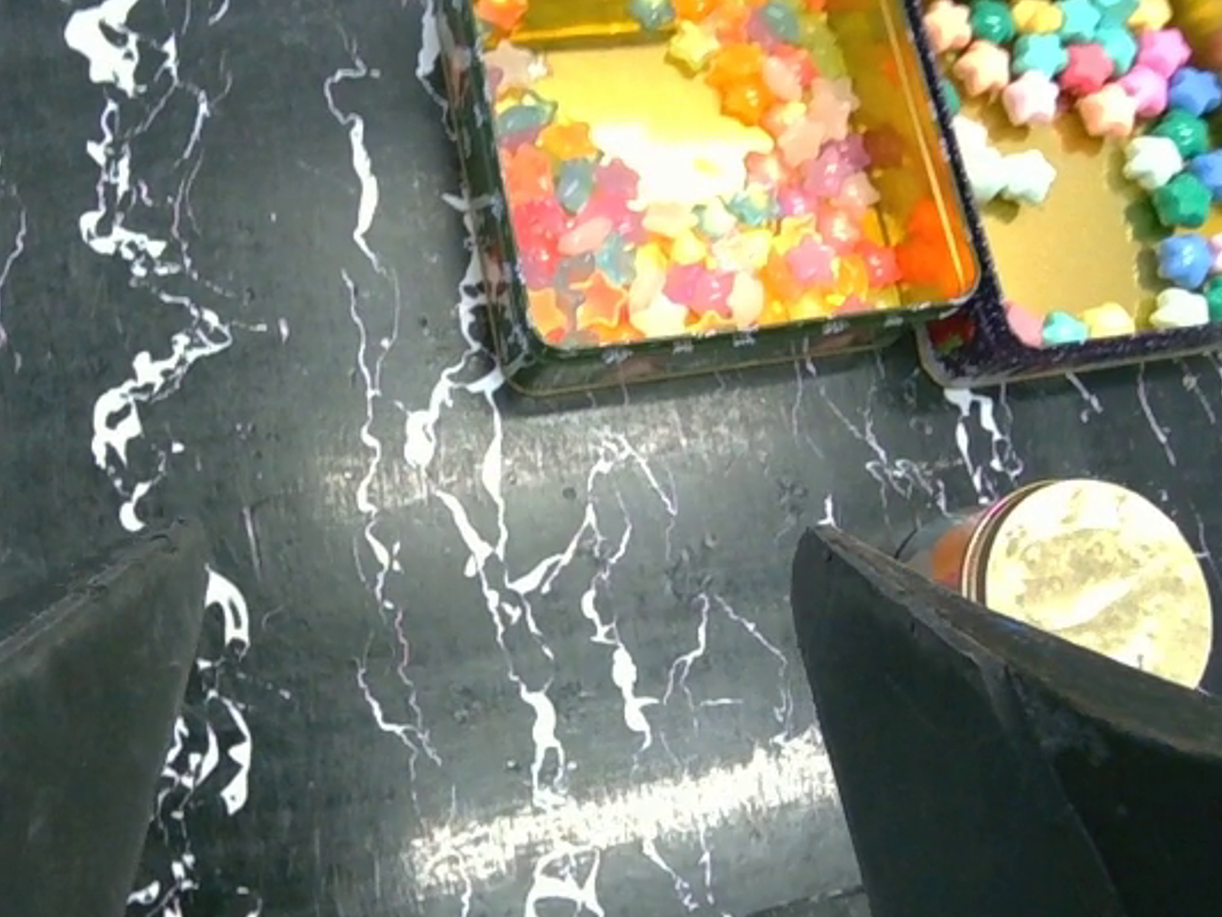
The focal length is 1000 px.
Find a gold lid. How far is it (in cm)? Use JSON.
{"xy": [1092, 575], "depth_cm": 32.1}
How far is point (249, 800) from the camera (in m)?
0.326
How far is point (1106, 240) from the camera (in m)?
0.428
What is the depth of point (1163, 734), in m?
0.071
